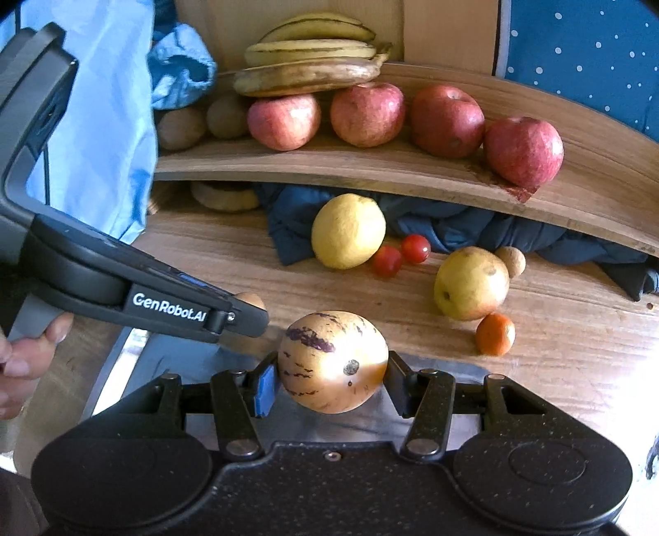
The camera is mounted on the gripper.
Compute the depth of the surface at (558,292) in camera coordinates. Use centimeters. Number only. 22.7
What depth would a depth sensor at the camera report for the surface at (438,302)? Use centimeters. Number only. 20.7
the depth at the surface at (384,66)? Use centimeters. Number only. 23.8
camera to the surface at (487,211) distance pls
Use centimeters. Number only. 23.7
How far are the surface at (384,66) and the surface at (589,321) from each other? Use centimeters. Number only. 30.2
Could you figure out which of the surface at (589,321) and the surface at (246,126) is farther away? surface at (246,126)
